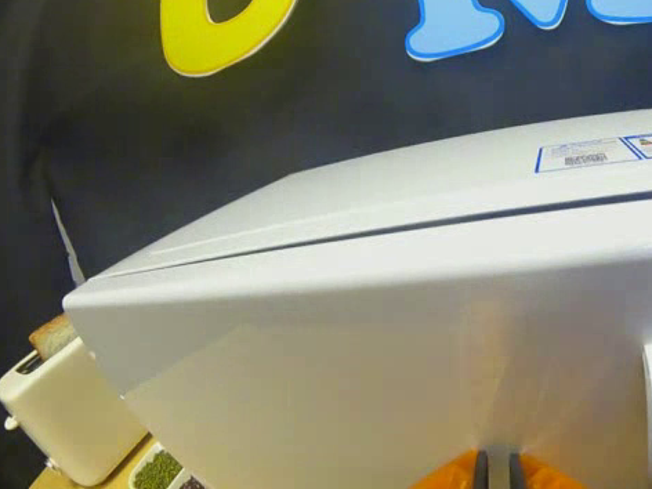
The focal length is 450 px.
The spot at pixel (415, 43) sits 464 mm from the camera.
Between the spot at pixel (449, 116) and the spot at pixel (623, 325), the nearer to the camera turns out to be the spot at pixel (623, 325).
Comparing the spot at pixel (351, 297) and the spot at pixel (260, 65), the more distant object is the spot at pixel (260, 65).
